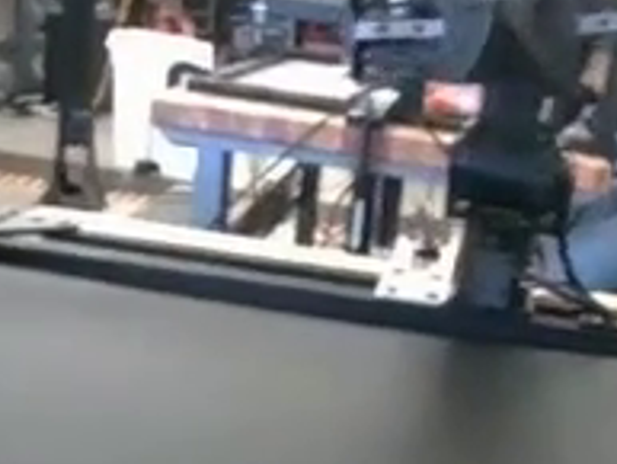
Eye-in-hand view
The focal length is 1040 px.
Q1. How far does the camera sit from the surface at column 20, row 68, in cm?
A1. 555.2 cm.

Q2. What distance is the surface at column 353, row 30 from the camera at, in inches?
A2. 23.4 in.

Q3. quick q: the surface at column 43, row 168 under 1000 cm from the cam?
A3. Yes.

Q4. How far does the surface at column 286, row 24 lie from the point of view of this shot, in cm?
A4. 320.9 cm.

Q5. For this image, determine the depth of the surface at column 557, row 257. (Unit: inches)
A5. 31.4 in.

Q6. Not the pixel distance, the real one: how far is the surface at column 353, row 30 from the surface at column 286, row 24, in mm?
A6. 2662 mm.

